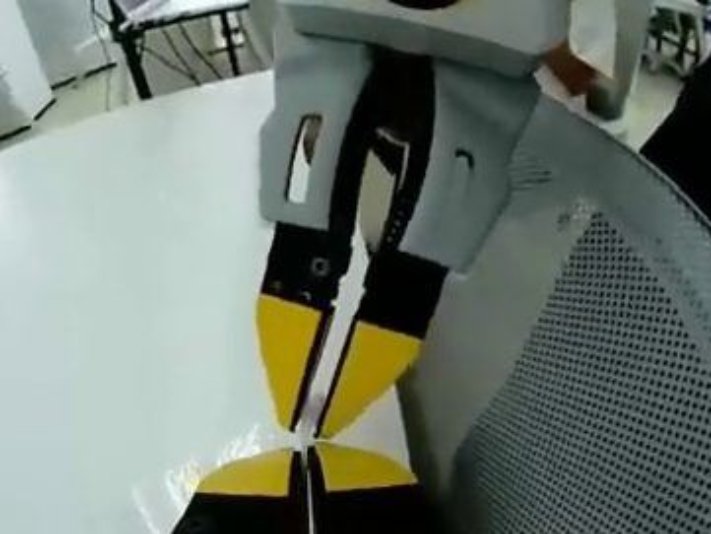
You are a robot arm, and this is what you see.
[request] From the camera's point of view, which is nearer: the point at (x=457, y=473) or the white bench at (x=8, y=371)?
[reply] the point at (x=457, y=473)
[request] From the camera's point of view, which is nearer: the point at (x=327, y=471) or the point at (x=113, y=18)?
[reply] the point at (x=327, y=471)
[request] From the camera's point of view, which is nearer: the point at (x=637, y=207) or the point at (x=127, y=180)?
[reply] the point at (x=637, y=207)
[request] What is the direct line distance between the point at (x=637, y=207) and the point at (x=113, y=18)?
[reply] 1.006 metres
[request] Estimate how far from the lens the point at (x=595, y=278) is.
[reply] 0.193 metres
